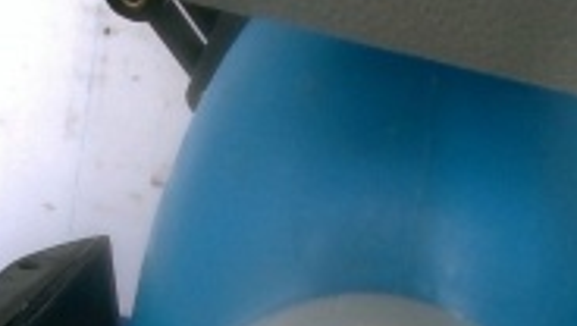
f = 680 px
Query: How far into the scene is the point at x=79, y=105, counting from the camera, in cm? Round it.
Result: 35 cm
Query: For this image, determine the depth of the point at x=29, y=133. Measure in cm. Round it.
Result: 36 cm
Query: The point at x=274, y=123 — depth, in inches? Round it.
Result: 3 in
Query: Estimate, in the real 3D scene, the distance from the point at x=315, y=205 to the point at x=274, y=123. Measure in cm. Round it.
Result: 1 cm
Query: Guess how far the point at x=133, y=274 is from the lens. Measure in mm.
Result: 363 mm
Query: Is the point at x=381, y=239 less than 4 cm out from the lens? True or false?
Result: False
